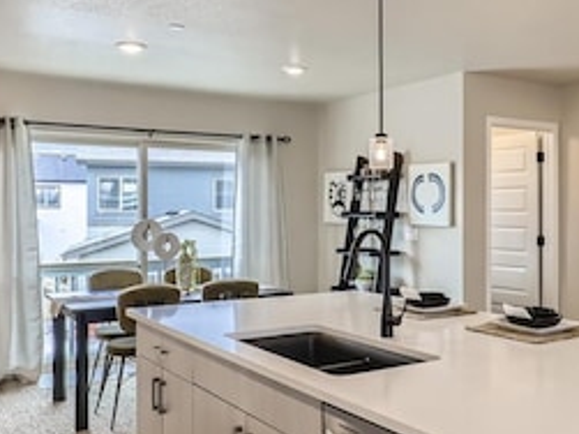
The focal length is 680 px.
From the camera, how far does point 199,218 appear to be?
6603 millimetres

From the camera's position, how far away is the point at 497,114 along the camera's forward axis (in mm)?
5254

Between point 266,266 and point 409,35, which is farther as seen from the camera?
point 266,266

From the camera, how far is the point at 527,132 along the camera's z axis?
591 cm

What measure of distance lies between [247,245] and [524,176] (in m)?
2.67

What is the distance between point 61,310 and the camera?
4566 millimetres

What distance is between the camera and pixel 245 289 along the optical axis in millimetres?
4955

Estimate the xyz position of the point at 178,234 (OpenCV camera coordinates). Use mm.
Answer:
(-993, 158, 6511)

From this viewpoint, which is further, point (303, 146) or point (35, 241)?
point (303, 146)

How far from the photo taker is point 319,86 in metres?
5.90

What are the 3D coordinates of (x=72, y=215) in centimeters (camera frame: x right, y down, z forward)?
(-180, -1, 604)

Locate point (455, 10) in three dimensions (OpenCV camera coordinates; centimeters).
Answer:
(89, -110, 355)

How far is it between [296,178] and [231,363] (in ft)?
15.5

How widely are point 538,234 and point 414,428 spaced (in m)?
4.76

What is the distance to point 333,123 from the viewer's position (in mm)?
6799

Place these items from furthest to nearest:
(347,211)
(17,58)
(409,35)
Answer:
(347,211) > (17,58) > (409,35)

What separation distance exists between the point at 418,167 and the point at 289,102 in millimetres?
1793

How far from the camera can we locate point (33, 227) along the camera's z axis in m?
5.65

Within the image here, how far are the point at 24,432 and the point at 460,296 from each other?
10.1ft

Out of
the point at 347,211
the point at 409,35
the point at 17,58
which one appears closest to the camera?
the point at 409,35

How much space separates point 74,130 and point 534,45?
3.77m

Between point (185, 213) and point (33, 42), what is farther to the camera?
point (185, 213)

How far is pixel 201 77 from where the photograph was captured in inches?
220
